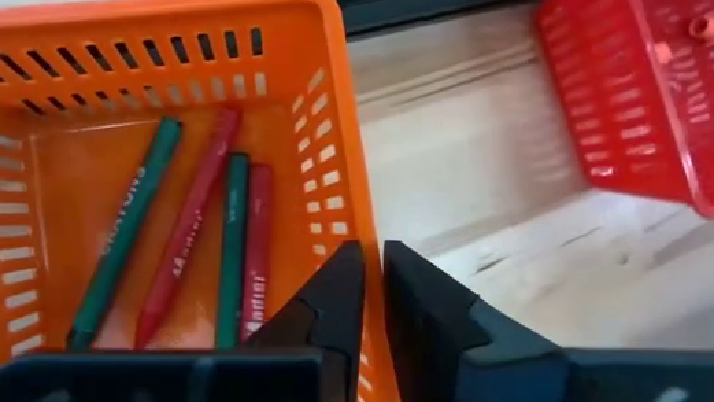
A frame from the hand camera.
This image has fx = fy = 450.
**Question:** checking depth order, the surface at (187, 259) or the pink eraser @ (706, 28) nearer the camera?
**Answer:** The surface at (187, 259) is in front.

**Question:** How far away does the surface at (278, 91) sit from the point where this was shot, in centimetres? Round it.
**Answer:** That's 15 centimetres.

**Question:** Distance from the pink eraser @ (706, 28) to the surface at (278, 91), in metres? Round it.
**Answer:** Roughly 0.22 metres in a straight line.

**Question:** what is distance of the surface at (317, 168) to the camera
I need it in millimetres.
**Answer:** The depth is 144 millimetres.

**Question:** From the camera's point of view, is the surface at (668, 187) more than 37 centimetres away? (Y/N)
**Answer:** N

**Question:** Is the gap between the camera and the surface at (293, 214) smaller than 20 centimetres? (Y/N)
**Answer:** Y

